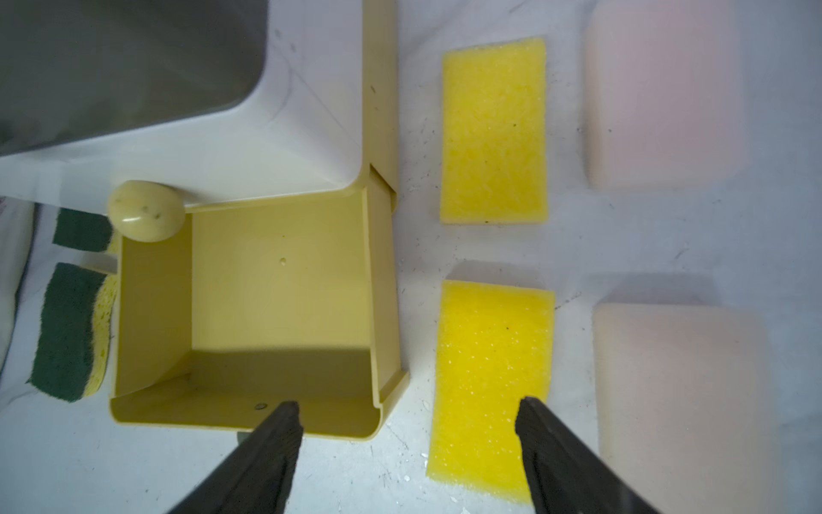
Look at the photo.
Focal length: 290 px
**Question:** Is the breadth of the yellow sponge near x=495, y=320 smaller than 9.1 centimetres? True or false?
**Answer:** True.

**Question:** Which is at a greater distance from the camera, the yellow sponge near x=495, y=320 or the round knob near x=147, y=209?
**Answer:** The yellow sponge.

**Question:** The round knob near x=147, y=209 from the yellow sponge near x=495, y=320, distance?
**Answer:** Approx. 19.1 centimetres.

